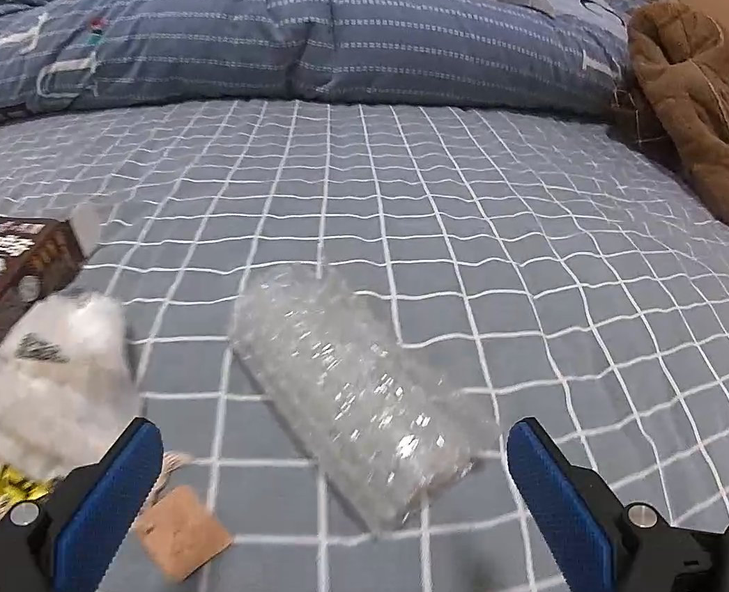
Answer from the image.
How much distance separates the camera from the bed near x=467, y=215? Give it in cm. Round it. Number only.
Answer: 38
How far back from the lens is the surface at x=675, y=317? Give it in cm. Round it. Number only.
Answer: 28
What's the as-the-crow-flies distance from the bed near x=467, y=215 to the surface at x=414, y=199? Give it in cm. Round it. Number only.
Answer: 5
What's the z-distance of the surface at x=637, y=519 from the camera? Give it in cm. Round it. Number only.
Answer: 6
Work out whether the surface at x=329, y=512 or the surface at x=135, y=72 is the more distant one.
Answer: surface at x=135, y=72
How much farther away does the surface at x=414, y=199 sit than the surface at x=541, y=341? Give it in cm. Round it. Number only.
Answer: 14
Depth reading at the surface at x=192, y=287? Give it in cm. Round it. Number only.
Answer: 27
